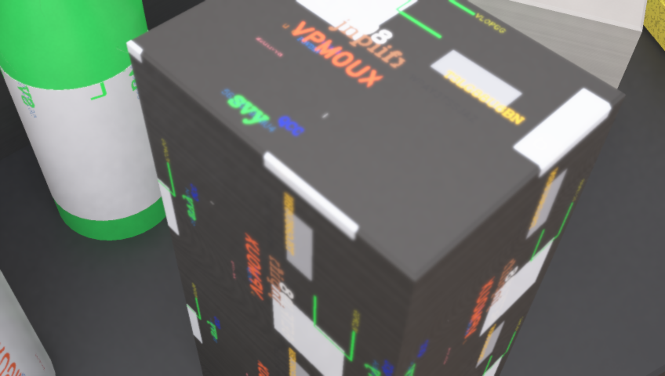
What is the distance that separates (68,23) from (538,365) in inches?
8.72

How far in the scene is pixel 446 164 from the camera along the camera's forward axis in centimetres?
15.1

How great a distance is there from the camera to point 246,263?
0.194 m

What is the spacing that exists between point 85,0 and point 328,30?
0.393 feet

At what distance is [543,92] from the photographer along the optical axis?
0.165 meters

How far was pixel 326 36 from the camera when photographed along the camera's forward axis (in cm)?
17.4

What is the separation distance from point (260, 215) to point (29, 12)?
0.448 ft

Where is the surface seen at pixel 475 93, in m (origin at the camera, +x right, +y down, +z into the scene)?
(0.030, -0.020, 0.164)

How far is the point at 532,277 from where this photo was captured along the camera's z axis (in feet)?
0.693

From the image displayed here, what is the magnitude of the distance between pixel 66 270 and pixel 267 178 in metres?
0.209

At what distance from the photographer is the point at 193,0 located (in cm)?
40.3

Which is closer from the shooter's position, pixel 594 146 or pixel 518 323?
pixel 594 146

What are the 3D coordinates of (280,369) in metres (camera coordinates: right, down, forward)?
(-0.015, 0.052, 0.222)

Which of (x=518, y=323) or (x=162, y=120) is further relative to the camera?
(x=518, y=323)

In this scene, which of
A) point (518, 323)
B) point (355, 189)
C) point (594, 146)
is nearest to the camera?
point (355, 189)

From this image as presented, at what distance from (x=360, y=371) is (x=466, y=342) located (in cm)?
3.5

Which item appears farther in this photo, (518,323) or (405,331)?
(518,323)

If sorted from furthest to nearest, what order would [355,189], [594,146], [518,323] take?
[518,323], [594,146], [355,189]

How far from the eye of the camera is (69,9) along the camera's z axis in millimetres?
257

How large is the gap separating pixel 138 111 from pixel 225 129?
5.99 inches

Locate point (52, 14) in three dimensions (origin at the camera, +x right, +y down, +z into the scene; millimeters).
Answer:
(-93, -58, 256)

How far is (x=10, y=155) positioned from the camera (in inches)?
14.77

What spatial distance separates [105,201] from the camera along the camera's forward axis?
32.4cm
